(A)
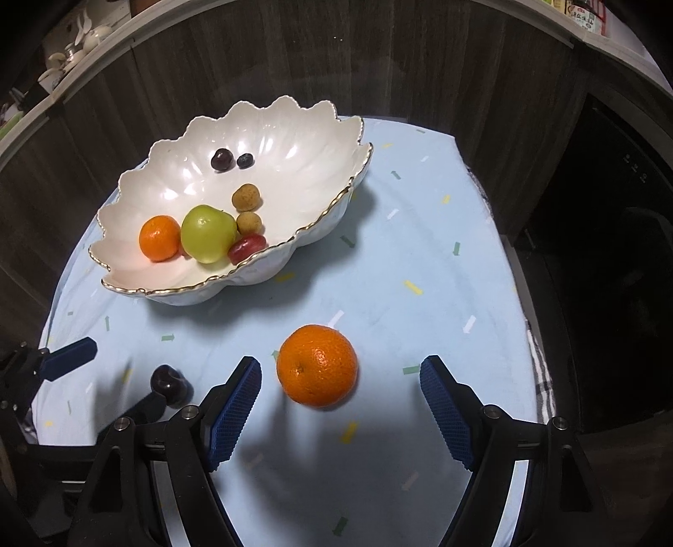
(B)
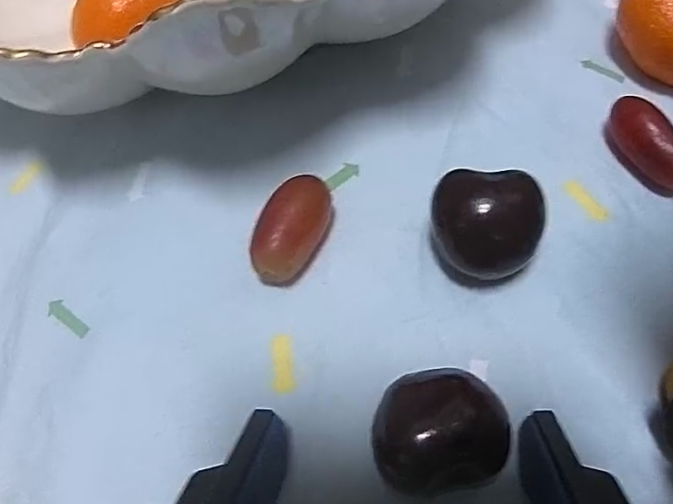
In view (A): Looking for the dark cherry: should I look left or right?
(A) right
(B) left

B

